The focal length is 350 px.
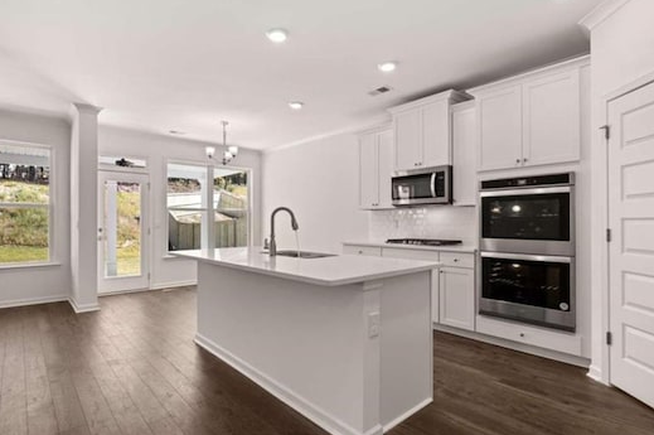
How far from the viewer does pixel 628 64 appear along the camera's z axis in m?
2.51

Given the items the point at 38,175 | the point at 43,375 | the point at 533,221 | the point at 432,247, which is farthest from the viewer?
the point at 38,175

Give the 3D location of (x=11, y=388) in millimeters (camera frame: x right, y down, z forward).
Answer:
(-2239, 1217, 2409)

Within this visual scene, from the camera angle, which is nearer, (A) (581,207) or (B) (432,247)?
(A) (581,207)

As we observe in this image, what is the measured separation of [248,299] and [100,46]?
2441 mm

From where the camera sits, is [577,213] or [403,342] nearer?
[403,342]

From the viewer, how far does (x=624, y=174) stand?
2.51m

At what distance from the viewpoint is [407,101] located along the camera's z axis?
14.5 ft

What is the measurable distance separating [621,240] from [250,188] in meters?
6.12

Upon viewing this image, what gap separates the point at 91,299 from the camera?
4597 mm

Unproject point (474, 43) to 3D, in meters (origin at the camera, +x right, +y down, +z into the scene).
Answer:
(1.22, -1.45, 3.04)

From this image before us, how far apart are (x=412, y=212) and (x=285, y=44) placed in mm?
2736

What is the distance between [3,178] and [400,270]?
18.7ft

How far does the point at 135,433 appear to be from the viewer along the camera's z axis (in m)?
1.93

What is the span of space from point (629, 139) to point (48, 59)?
4690 millimetres

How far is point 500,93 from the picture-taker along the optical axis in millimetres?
3458

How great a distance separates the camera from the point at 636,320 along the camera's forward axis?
2.42m

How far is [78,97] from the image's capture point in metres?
4.13

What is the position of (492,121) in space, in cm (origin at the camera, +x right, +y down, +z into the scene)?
(159, -93, 352)

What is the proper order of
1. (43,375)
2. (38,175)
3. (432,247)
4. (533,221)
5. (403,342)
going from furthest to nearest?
(38,175) > (432,247) > (533,221) > (43,375) > (403,342)

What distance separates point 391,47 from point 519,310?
2577 mm

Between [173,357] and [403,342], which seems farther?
[173,357]

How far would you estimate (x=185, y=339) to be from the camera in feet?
11.5
